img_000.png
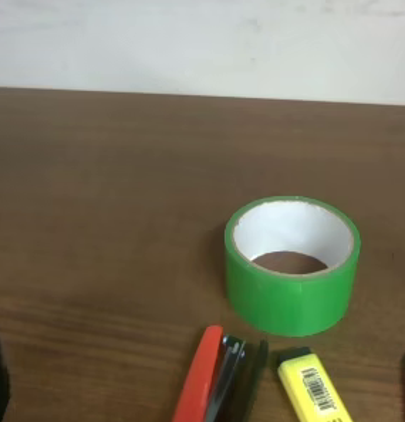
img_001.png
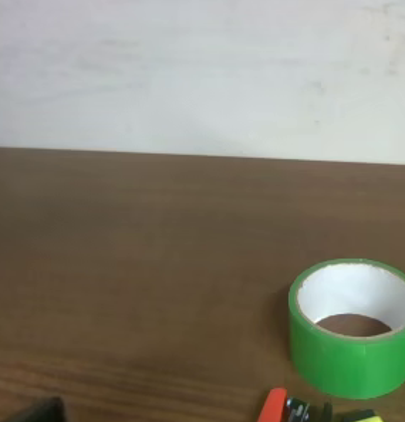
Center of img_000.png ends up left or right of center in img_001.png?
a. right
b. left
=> a. right
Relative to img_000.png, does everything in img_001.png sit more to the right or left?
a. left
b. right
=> b. right
